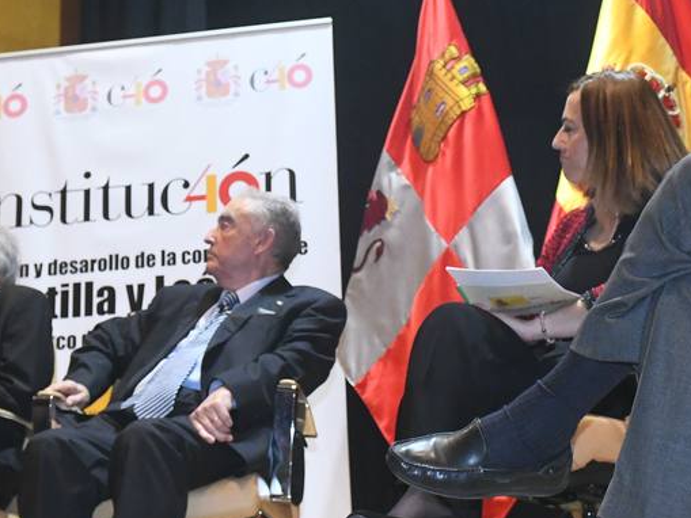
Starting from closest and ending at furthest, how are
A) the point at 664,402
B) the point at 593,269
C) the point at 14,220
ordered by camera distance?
the point at 664,402 < the point at 593,269 < the point at 14,220

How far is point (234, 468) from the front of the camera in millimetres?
3069

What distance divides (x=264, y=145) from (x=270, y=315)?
0.90 metres

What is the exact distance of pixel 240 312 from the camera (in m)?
3.41

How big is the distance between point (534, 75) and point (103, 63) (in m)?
1.32

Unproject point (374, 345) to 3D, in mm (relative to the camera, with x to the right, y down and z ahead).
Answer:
(75, 229, 3931)

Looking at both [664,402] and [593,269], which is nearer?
[664,402]

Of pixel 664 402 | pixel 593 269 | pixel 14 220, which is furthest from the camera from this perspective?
pixel 14 220

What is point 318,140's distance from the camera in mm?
4096

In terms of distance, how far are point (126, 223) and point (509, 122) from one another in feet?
3.98

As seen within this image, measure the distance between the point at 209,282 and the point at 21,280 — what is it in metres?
0.78

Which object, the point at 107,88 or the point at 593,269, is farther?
the point at 107,88

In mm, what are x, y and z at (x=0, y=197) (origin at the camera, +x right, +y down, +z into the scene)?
(-1019, -183, 4308)

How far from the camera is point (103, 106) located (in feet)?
14.2

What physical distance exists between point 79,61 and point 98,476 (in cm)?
174

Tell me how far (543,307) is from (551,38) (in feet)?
7.66

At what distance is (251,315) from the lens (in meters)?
3.38

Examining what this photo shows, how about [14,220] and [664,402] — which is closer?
[664,402]

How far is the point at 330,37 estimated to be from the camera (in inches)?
164

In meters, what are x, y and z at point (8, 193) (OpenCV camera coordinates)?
(-1.00, -0.20, 4.31)

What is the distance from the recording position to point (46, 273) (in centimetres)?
421

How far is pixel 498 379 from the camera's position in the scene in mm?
2871

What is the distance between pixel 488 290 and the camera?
224 cm
